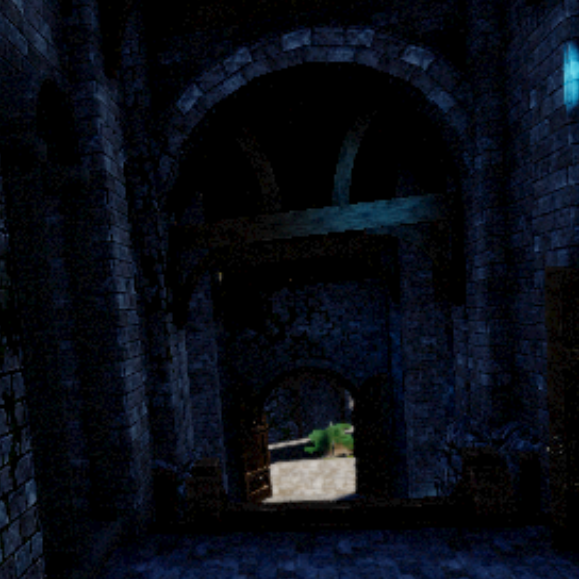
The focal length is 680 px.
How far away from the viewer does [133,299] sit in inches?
317

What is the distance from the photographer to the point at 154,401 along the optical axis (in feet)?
33.2

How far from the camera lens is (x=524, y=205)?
31.1ft

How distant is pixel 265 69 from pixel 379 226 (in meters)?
2.91

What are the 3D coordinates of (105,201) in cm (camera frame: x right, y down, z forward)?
(-200, -94, 729)

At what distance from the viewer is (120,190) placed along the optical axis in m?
7.95

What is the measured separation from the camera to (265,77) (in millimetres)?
10499

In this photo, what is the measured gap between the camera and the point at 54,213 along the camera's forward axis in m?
6.34

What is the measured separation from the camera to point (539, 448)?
823 centimetres

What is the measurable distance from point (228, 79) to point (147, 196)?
2.00 meters

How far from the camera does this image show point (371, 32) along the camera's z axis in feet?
34.3

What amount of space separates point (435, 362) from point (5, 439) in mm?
13572

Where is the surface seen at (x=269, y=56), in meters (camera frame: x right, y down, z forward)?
(-0.41, -3.23, 10.44)

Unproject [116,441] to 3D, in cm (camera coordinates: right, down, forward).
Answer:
(-192, 168, 721)

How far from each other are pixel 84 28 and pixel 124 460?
4.61 meters

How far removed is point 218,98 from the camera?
10425 mm

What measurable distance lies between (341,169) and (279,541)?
618cm

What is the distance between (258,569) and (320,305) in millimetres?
13581
